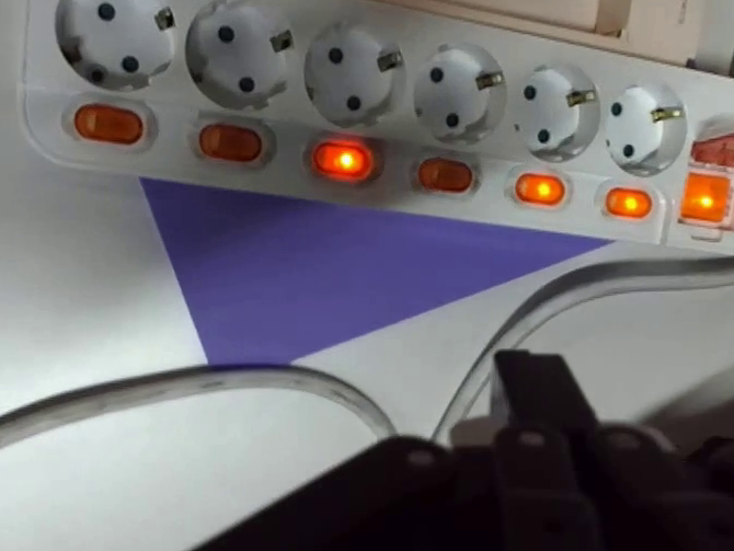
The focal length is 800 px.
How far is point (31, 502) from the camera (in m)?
0.333
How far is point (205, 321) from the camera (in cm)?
34.0
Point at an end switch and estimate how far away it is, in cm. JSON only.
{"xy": [706, 198], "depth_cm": 35.1}
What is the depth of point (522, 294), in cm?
37.8
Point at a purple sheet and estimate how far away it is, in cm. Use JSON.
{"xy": [341, 268], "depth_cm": 35.2}
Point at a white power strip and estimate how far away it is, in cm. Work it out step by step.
Location: (385, 94)
Edges: (385, 207), (421, 11)
Span in pixels = sqrt((421 - 385)**2 + (207 - 11)**2) = 199 px
Real span ~ 7.4 cm
Depth = focal length * real span / span in pixels = 800 * 7.4 / 199 = 29.7 cm
